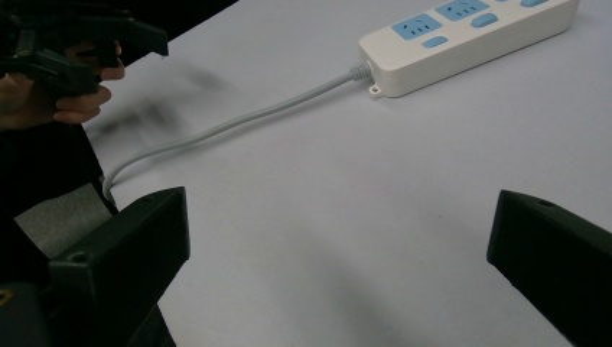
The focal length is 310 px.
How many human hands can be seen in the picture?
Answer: One hand
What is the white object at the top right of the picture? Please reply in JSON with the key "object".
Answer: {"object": "power strip"}
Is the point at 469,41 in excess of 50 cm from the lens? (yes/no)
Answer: No
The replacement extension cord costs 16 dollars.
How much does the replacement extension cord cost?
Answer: The replacement extension cord costs 16 dollars.
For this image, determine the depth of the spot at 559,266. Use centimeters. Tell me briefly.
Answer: Looks like 7.1 cm.
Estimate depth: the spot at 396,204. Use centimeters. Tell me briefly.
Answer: Somewhere near 20.1 cm.
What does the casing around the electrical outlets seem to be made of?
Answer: White plastic
